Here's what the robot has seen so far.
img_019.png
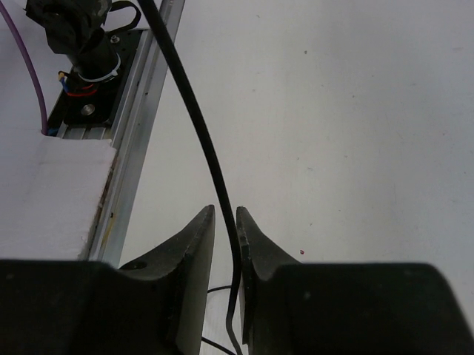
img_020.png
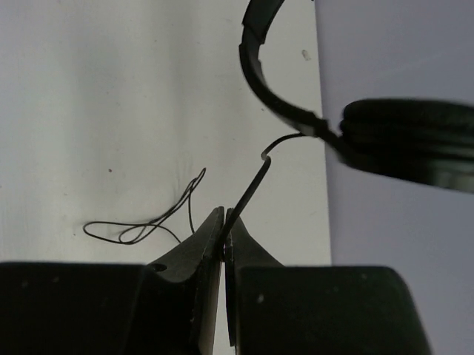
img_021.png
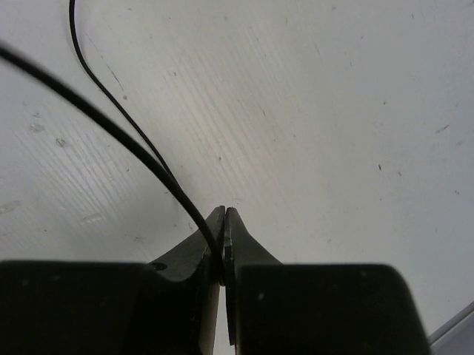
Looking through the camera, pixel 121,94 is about 7.1 in away.
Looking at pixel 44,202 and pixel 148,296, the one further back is pixel 44,202.
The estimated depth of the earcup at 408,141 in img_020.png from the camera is 4.6 in.
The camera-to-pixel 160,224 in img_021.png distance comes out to 7.9 in.
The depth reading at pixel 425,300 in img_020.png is 22.0 in.
